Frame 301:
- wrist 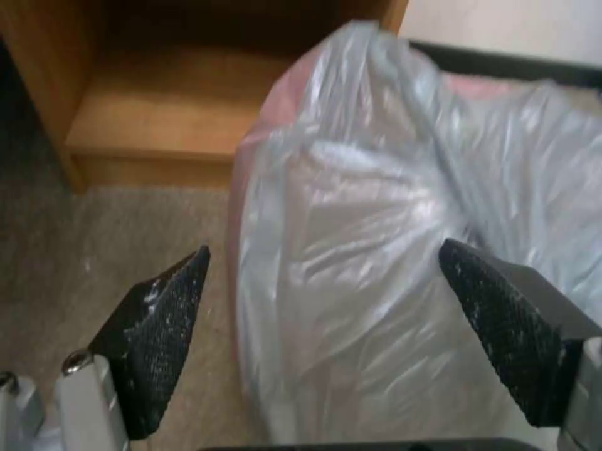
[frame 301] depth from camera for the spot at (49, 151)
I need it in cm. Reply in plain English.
I'd say 43.9 cm.
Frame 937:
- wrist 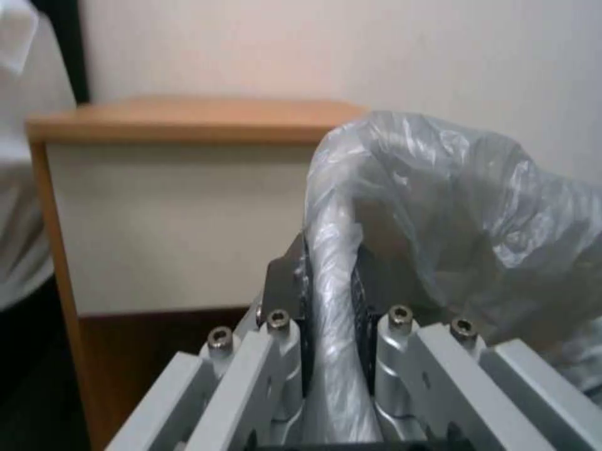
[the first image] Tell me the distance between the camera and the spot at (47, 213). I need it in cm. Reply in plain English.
Looks like 40.0 cm.
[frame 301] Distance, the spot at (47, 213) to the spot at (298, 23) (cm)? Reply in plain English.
Around 47.2 cm.
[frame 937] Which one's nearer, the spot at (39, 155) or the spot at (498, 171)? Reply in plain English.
The spot at (498, 171) is in front.
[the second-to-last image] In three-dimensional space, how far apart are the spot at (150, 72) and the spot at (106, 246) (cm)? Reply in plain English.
Around 20.7 cm, point to point.
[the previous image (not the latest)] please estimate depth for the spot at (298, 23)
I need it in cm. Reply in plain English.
Close to 58.9 cm.
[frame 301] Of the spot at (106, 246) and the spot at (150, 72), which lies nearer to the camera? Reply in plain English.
The spot at (106, 246) is closest.
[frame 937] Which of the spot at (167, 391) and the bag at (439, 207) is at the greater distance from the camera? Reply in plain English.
I think the bag at (439, 207).
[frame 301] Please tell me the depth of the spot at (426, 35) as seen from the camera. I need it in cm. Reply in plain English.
About 52.9 cm from the camera.
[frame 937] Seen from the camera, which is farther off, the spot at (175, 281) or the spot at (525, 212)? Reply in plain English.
Probably the spot at (175, 281).
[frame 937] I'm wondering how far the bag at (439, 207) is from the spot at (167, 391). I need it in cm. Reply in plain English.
Looks like 14.2 cm.
